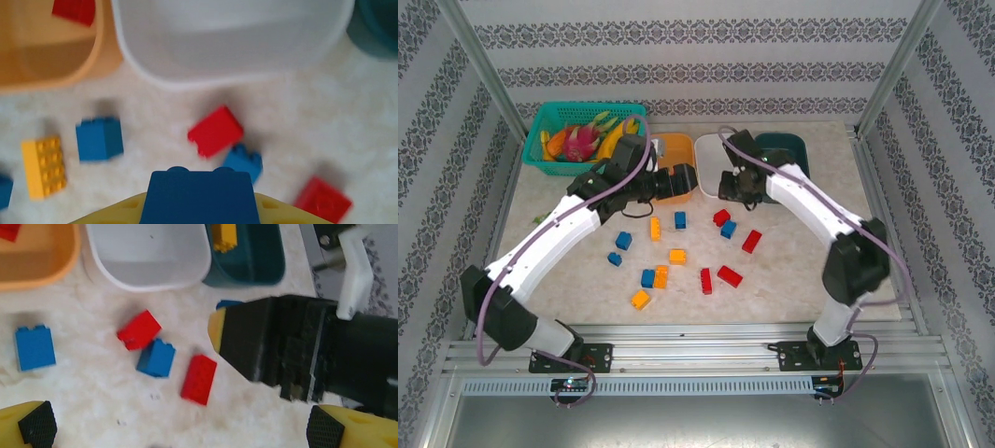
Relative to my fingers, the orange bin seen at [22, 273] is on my left.
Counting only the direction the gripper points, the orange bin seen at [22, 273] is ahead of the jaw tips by 22.7 centimeters.
